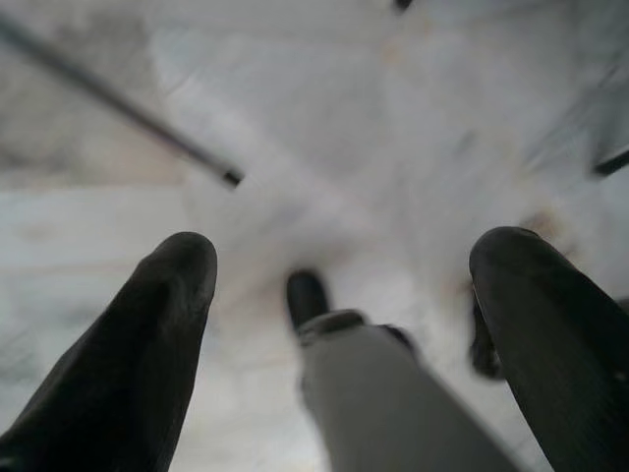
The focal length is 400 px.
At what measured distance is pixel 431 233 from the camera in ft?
1.98

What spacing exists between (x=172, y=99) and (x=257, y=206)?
0.19 metres

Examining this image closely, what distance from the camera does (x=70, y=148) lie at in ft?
1.74

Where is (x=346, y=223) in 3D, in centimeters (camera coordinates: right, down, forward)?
(4.3, -2.3, 58.9)

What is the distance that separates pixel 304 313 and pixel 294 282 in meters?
0.05

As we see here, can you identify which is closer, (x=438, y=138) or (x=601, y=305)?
(x=601, y=305)

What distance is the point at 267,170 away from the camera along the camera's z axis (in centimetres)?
56.6

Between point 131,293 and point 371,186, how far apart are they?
0.53 m

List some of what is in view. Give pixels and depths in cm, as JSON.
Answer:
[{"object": "marble floor", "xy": [324, 88], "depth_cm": 56.2}]

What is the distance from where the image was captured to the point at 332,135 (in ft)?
1.88

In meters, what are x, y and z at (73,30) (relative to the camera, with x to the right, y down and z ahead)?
(-0.329, -0.280, 0.523)

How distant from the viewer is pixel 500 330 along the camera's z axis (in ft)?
0.29

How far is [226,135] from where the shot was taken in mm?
554

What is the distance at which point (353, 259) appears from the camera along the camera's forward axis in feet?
1.96

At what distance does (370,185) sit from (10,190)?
1.644 feet

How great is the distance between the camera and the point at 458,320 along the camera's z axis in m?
0.62

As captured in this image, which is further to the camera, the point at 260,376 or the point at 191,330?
the point at 260,376

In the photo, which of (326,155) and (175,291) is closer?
(175,291)
